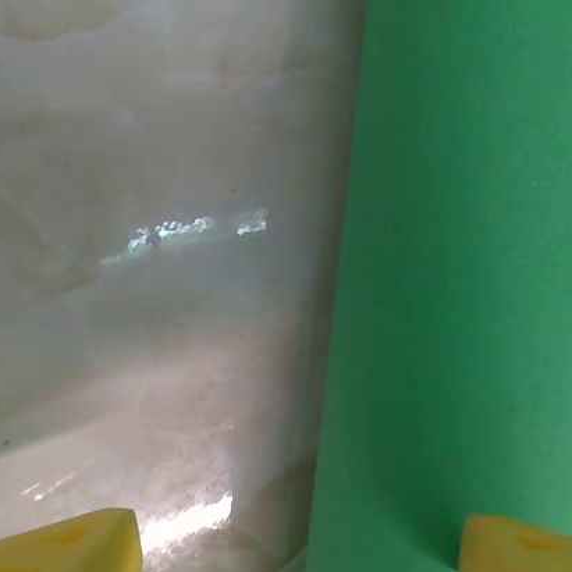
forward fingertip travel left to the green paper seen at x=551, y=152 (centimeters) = 3
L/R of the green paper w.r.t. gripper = right
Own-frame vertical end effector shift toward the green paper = up
